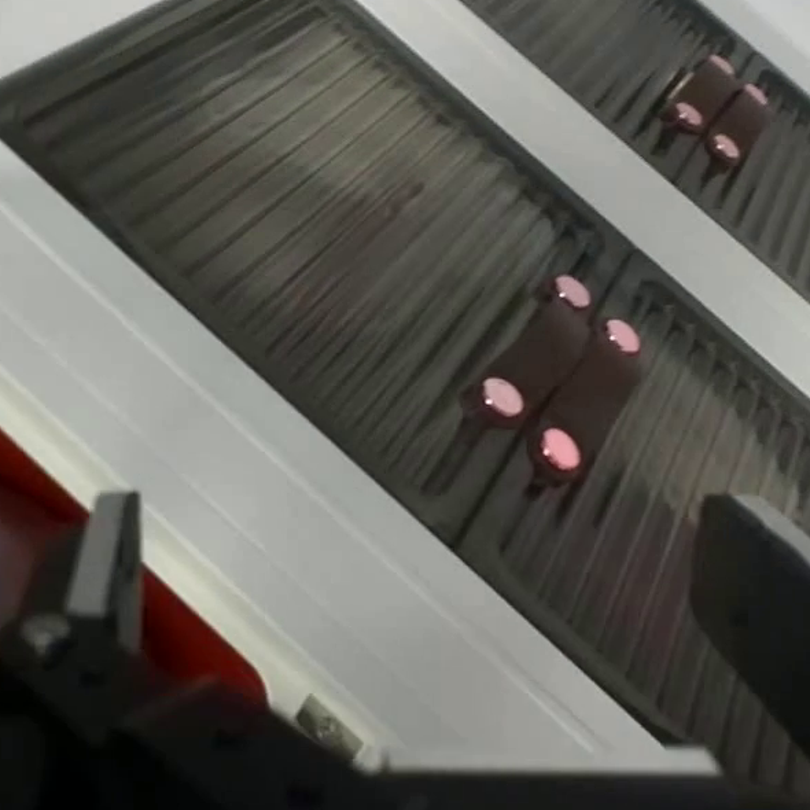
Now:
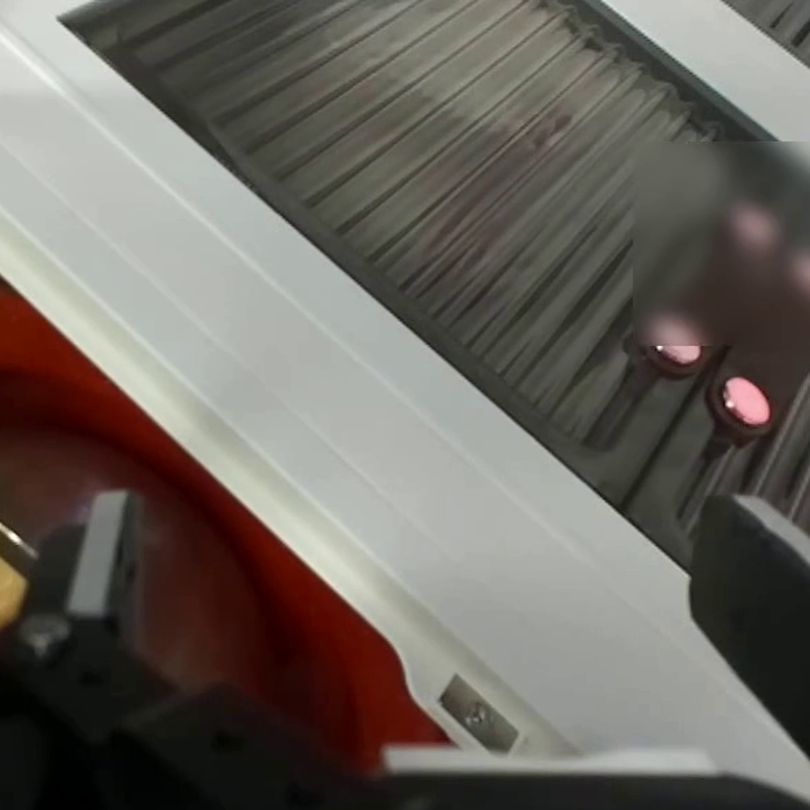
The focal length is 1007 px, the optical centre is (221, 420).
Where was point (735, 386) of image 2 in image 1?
[551, 436]
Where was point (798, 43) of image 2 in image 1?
[618, 120]
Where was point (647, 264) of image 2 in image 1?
[482, 324]
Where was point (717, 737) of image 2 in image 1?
[525, 739]
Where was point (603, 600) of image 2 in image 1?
[434, 625]
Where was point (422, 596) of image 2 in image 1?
[280, 626]
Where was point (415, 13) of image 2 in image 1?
[284, 91]
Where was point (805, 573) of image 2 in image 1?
on the gripper
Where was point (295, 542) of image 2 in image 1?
[172, 580]
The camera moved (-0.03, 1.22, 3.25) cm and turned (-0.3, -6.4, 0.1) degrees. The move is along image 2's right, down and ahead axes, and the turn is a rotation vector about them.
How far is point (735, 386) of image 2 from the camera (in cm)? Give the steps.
Match in image 1: (551, 436)
Lens distortion: small
Corrected for the turn = (551, 436) rotated by (0.3, 6.4, -0.1) degrees = (681, 431)
Disparity in x = 681 - 735 = -54 px
Pixels from centre = 681 - 221 = 460 px
Depth = (focal length * move right - pixels from centre * move ahead) / disparity = (1007 * (-0.03) - 460 * 3.25) / (-54) = (-30.21 - 1495) / (-54) = -1525.21 / (-54) = 28.2 cm
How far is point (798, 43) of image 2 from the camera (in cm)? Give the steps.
Match in image 1: (618, 120)
Lens distortion: small
Corrected for the turn = (618, 120) rotated by (0.3, 6.4, -0.1) degrees = (755, 97)
Disparity in y = 97 - 43 = 54 px
Pixels from centre = 97 - 420 = -323 px
Depth = (focal length * move down - pixels from centre * move ahead) / disparity = (1007 * 1.22 - (-323) * 3.25) / 54 = (1228.54 - (-1049.75)) / 54 = 2278.29 / 54 = 42.2 cm
